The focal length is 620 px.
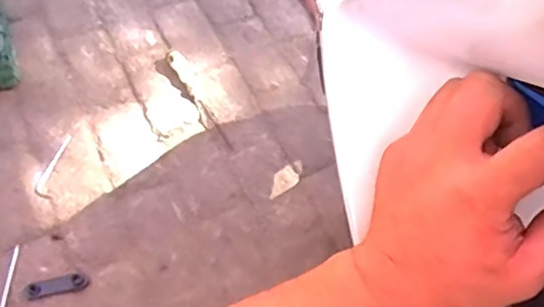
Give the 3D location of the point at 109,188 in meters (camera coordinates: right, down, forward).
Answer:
(-0.285, 0.061, 1.096)

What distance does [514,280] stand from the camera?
313 mm

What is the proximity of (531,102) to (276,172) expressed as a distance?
788mm

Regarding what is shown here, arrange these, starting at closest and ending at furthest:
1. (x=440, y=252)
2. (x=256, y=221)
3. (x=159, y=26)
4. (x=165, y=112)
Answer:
(x=440, y=252)
(x=256, y=221)
(x=165, y=112)
(x=159, y=26)

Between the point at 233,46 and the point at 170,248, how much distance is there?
46.2 centimetres

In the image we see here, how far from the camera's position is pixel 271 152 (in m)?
1.130

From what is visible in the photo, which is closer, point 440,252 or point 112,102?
point 440,252

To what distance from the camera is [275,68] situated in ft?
4.121

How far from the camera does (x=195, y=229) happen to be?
41.83 inches

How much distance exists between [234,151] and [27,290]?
0.410 metres

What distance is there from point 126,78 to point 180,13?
0.660ft

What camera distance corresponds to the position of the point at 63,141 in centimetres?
114.5

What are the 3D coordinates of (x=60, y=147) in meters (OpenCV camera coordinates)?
(-0.383, -0.010, 1.134)

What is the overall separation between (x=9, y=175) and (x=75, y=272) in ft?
0.770

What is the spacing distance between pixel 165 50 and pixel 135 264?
0.474 m

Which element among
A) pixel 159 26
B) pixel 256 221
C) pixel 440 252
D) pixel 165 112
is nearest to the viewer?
pixel 440 252

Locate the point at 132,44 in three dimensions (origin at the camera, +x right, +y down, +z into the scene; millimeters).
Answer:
(-288, -224, 1281)

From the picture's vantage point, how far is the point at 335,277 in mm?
362

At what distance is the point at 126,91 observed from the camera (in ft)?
3.946

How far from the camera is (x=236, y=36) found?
1.298 metres

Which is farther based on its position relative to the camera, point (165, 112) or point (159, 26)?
point (159, 26)

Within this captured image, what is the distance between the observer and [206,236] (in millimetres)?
1057

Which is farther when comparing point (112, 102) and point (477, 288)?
point (112, 102)
